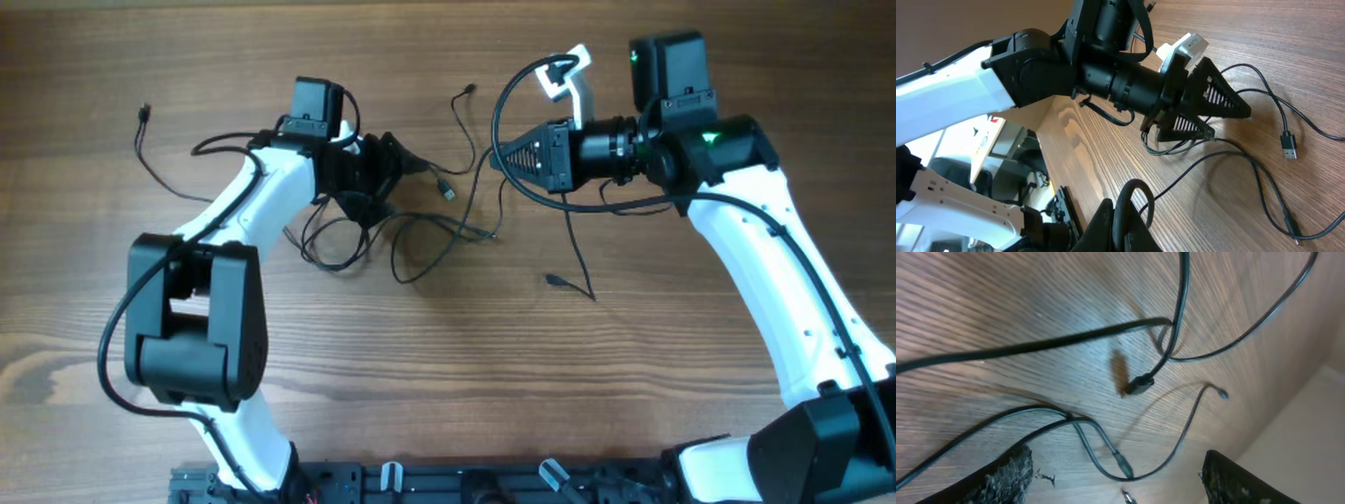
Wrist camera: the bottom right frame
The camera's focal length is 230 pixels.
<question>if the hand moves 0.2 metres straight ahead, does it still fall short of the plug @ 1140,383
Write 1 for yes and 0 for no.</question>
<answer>0</answer>
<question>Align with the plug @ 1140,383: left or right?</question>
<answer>Right</answer>
